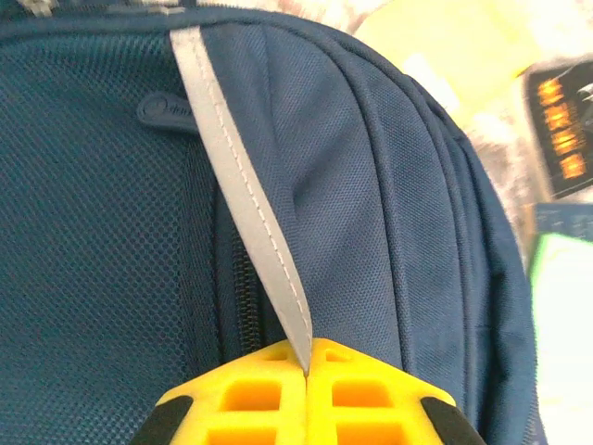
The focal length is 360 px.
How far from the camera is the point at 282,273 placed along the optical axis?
81 mm

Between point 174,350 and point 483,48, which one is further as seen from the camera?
point 483,48

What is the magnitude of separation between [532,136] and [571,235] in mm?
123

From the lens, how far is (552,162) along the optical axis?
16.51 inches

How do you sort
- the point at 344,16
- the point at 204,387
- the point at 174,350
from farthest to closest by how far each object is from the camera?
the point at 344,16 > the point at 174,350 > the point at 204,387

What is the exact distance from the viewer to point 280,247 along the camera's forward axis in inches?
3.21

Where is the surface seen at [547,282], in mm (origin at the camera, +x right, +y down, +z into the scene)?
(282, 67, 401)

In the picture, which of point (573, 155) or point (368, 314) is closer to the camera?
point (368, 314)

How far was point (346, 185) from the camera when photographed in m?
0.125

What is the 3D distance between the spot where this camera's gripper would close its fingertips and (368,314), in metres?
0.034

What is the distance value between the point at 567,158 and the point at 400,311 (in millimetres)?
430

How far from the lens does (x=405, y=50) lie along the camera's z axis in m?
0.380

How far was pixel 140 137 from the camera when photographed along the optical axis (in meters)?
0.108

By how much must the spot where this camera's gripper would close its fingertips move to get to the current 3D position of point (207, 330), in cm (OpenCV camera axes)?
(-2.7, -0.4, 1.0)

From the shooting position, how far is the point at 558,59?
461 mm

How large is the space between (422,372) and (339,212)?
6.7 cm

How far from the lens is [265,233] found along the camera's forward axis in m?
0.082

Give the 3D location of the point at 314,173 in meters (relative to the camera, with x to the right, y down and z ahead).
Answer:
(0.007, -0.016, 0.122)

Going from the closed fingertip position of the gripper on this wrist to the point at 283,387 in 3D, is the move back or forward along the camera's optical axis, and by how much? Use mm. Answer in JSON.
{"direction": "back", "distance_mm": 26}

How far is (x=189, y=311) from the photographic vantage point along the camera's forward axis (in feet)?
0.335

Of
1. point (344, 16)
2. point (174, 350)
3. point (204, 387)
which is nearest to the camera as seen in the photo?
point (204, 387)

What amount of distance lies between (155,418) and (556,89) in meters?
0.544

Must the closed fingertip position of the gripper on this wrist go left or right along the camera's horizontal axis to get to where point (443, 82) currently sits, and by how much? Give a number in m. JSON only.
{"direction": "right", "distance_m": 0.160}

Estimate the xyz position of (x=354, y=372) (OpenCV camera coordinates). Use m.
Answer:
(0.012, 0.030, 0.072)

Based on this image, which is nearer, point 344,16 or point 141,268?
point 141,268
